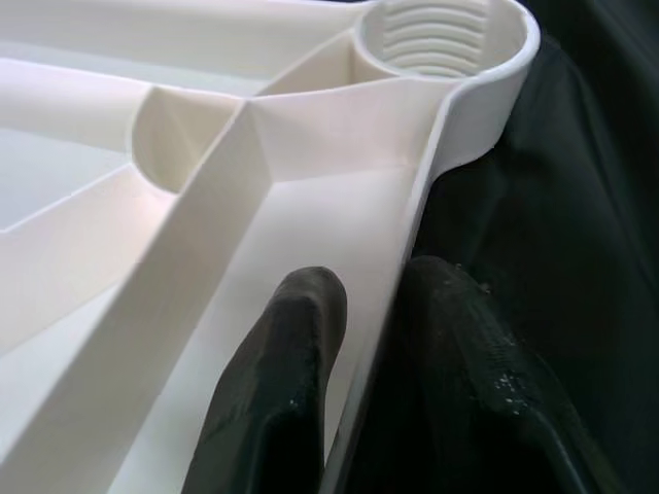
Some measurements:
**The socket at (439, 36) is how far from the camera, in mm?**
~157 mm.

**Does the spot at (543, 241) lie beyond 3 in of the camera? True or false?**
True.

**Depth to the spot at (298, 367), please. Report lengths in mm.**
~61 mm.

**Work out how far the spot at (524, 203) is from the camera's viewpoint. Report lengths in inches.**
~5.4 in.

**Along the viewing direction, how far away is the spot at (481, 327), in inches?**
~2.5 in.

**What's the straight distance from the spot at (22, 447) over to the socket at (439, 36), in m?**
~0.172 m.

